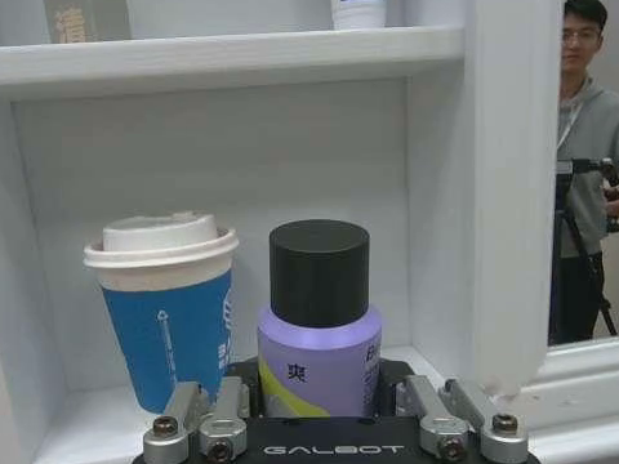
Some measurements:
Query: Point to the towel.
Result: I don't see the towel anywhere in the frame.
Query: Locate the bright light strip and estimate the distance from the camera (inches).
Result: I'd need a view that shows the bright light strip, and this one doesn't.
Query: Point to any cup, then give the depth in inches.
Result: (163, 308), 10.5 inches
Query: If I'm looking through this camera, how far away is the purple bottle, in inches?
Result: Somewhere near 6.7 inches.
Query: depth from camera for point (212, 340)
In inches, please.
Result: Point (212, 340) sits about 11.3 inches away.
